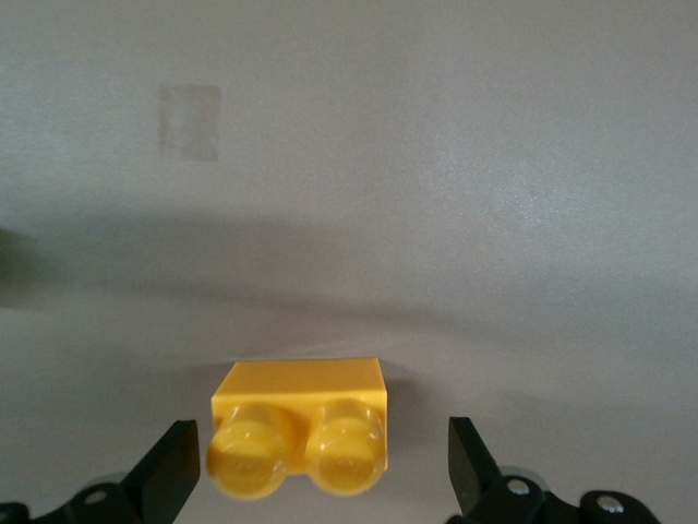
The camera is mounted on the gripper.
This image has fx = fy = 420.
Input: What's the camera's distance to the yellow block? Don't guess: give None if it isn't shown.
Output: Somewhere near 147 mm.
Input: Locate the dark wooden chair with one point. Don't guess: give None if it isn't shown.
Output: None
